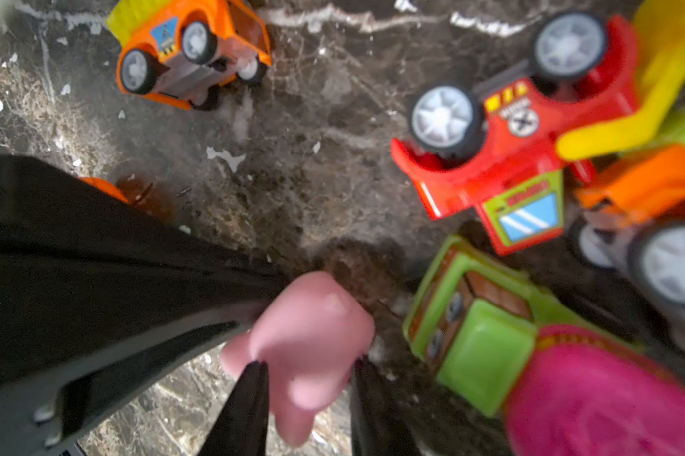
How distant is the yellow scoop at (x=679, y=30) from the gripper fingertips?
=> Close to 10.3 centimetres.
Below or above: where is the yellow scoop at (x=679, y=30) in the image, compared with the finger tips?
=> In the image, the yellow scoop at (x=679, y=30) is above the finger tips.
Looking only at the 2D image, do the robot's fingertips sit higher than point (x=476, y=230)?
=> No.
